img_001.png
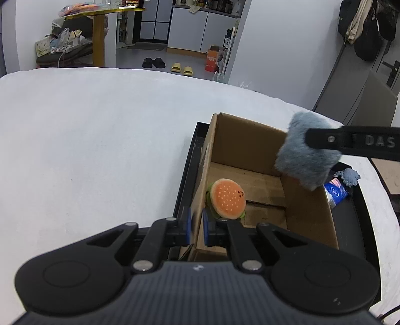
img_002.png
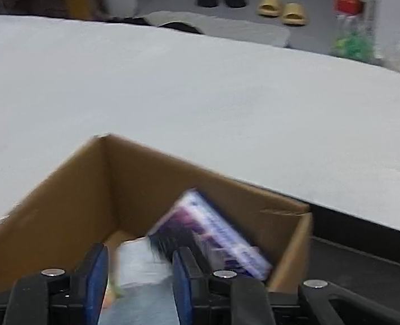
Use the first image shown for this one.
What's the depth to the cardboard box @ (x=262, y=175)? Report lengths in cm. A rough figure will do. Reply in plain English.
About 32 cm from the camera.

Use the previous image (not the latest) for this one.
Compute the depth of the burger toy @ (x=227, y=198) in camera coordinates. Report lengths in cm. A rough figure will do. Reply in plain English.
Looks like 24 cm.

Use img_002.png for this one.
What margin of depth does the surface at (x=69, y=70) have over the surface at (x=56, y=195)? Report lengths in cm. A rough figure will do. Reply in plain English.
By about 34 cm.

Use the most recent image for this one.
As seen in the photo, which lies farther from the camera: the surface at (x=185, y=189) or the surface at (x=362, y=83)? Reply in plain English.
The more distant is the surface at (x=362, y=83).

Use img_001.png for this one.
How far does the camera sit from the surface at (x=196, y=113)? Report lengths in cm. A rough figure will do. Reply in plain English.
I'd say 45 cm.

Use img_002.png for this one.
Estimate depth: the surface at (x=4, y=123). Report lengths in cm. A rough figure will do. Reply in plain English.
Around 50 cm.

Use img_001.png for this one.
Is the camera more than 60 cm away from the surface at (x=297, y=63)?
yes

